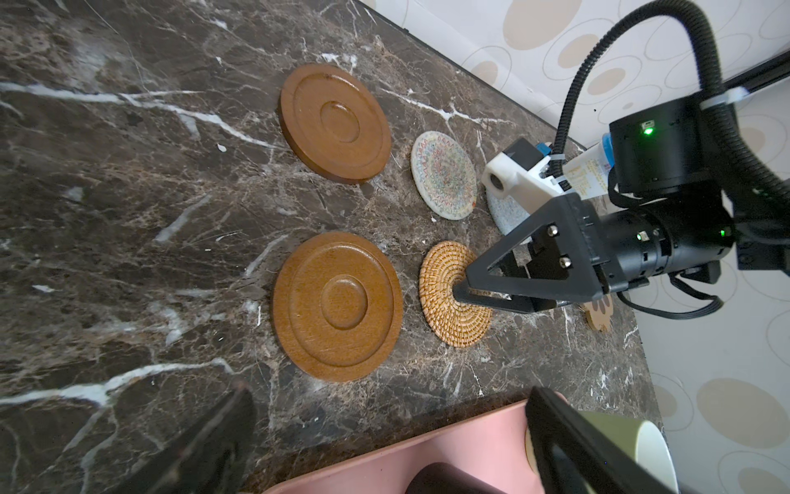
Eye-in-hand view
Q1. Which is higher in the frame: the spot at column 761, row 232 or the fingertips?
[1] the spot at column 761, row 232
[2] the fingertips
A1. 1

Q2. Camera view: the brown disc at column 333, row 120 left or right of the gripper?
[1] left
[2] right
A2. 1

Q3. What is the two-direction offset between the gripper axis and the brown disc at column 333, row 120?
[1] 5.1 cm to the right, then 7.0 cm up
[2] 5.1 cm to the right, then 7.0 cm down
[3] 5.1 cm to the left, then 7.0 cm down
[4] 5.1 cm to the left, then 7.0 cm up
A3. 4

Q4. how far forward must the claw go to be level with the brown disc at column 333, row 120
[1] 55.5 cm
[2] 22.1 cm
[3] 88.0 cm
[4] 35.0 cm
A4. 2

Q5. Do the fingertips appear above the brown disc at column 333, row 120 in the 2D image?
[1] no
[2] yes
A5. 1

